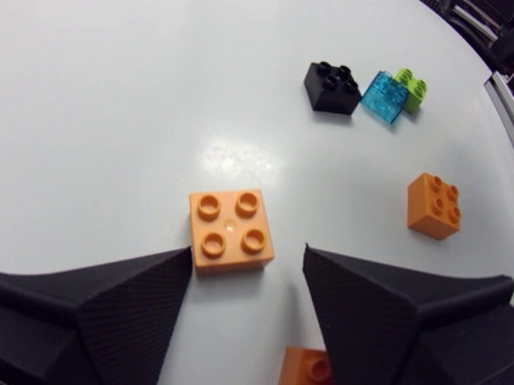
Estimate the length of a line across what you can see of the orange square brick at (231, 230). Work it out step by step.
True span ≈ 3.1 cm
Edge pixels: (192, 235), (268, 226)
Span in pixels = √((268 - 192)² + (235 - 226)²) = 77 px
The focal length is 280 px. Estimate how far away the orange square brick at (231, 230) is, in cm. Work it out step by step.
Distance from the camera = focal length · true span / span in pixels = 280 · 3.1 / 77 = 11.3 cm
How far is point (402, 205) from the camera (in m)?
0.154
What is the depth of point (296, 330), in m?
0.109
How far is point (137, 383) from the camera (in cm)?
6.8
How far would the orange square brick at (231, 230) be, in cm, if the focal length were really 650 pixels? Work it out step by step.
Distance from the camera = focal length · true span / span in pixels = 650 · 3.1 / 77 = 26.2 cm
